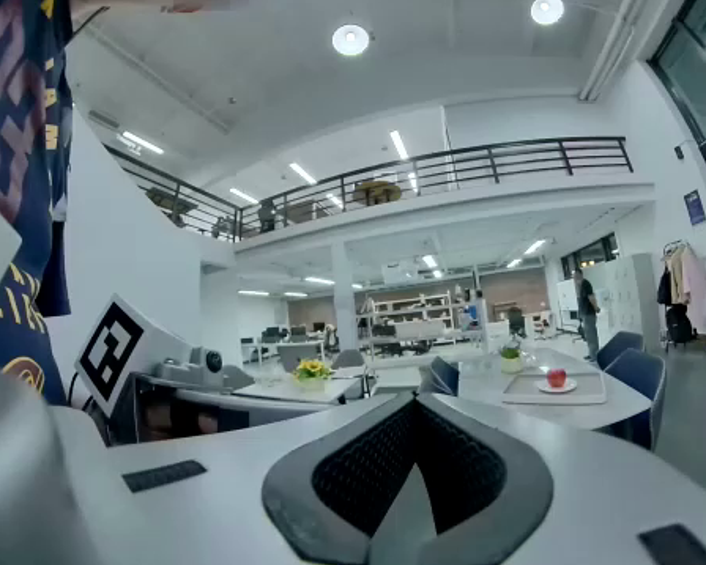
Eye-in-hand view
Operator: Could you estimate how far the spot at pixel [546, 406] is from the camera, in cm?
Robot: 44.1 centimeters
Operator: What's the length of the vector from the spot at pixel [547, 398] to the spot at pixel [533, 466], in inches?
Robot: 27.2 inches
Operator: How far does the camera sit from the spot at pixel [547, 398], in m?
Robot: 0.469 meters
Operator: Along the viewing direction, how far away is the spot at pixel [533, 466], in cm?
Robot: 4.2 centimeters
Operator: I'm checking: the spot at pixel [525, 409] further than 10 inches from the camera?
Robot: yep
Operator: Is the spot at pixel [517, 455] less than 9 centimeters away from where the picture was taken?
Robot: yep
